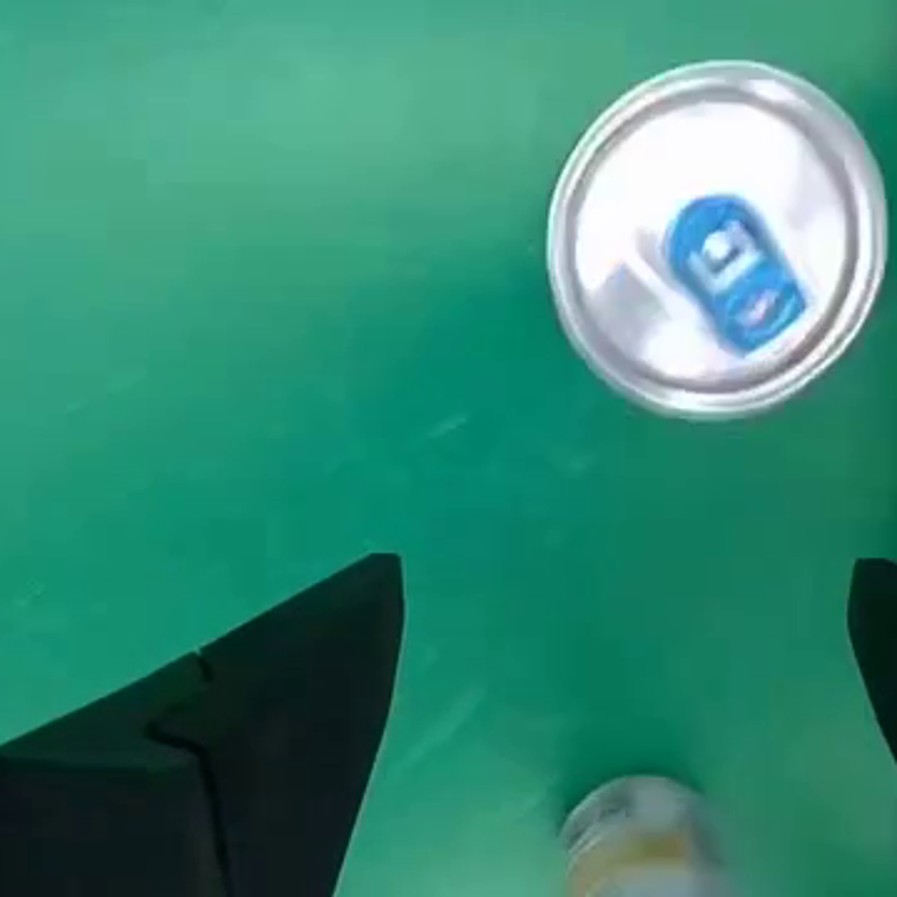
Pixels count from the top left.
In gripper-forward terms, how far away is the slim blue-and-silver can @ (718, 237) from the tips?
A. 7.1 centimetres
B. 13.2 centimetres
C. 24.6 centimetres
B. 13.2 centimetres
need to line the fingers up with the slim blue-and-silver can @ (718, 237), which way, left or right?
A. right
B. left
A. right
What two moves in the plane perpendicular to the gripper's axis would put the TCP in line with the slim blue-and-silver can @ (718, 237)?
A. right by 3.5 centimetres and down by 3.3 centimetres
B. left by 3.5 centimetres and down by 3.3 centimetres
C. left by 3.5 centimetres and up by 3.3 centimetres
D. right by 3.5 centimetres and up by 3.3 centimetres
D. right by 3.5 centimetres and up by 3.3 centimetres
